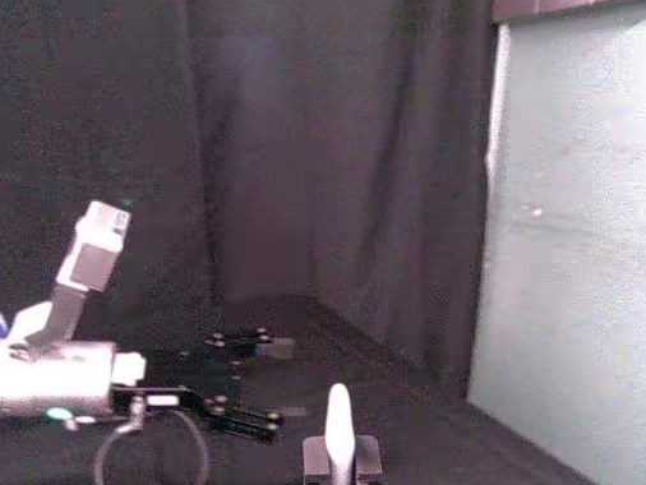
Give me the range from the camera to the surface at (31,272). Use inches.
The camera is 29.9 inches from the surface at (31,272).
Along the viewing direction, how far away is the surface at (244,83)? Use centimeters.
79.7 centimeters or so.
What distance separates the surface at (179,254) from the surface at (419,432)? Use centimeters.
49.6 centimeters or so.
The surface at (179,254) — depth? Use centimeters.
Approximately 84.0 centimeters.
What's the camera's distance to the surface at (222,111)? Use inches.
I'd estimate 31.4 inches.
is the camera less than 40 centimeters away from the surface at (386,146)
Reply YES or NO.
NO
